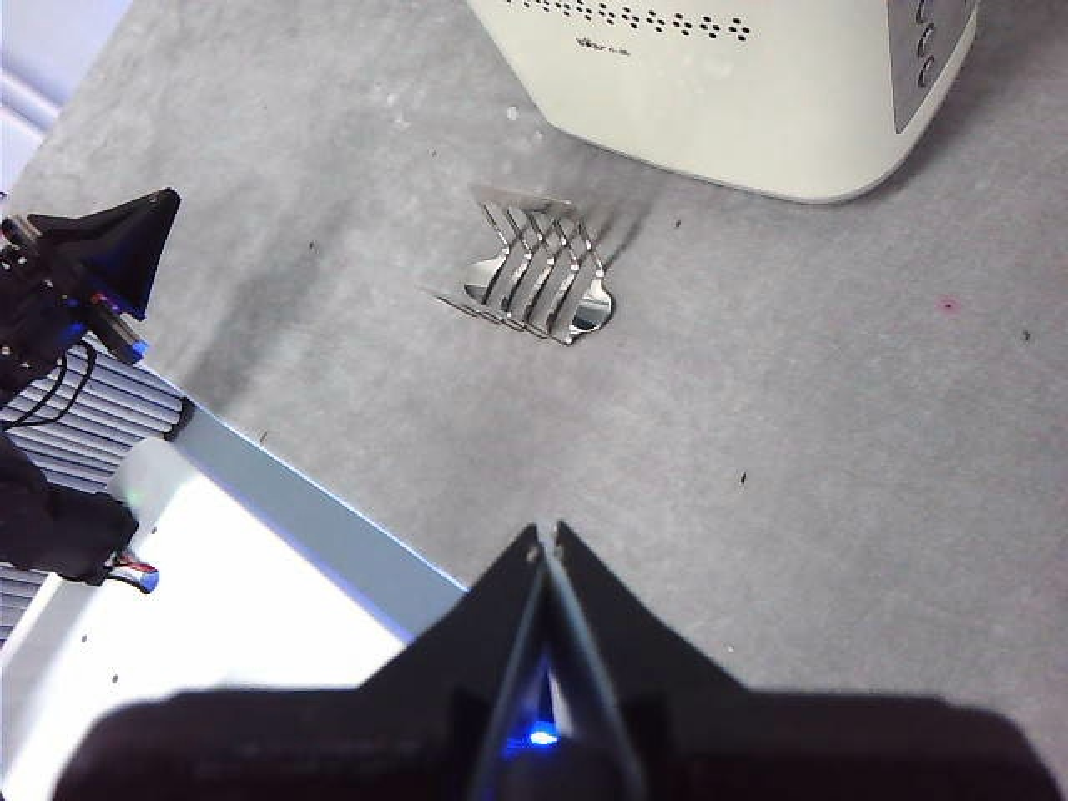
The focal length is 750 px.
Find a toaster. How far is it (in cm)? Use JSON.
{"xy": [751, 69], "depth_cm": 32.9}
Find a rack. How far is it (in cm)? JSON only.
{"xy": [538, 272], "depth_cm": 49.8}
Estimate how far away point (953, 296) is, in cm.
38.1
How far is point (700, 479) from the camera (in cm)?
40.6
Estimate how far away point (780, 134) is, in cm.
36.6
